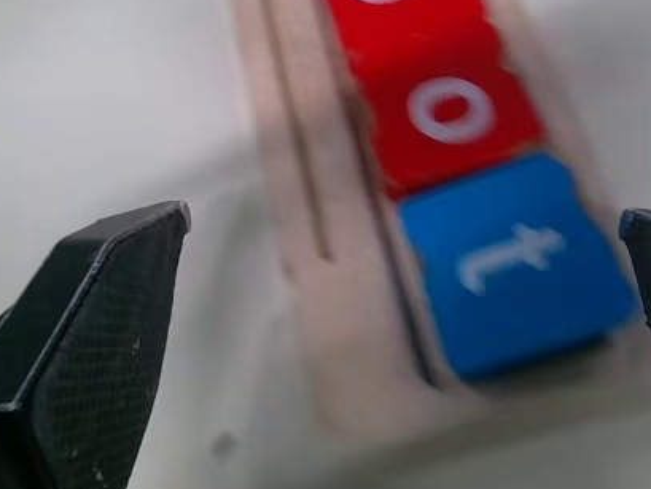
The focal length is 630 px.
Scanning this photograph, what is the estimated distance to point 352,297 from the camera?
0.358 feet

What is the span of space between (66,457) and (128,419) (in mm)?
15

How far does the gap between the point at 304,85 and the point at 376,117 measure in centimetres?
2.0

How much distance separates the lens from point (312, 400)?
0.105m

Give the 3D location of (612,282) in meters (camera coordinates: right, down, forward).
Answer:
(0.045, 0.006, 0.097)

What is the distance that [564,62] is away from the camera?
11.8 centimetres

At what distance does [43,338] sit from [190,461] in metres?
0.050

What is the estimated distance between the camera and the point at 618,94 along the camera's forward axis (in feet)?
0.373

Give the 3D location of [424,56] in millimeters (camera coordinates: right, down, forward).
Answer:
(19, -36, 118)

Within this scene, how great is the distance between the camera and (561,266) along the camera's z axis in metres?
0.099

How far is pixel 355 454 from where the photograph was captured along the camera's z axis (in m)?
0.101

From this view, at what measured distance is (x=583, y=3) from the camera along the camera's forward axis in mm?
123

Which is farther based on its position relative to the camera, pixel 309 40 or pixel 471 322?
pixel 309 40

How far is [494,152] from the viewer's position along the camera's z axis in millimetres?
108

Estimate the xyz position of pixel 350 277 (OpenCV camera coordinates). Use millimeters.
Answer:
(5, 6, 110)

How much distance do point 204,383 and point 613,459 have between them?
2.57 inches

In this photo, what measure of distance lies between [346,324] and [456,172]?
0.032 meters

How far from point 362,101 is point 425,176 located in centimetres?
2.1

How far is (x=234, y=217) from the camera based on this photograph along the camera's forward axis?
12.0 cm
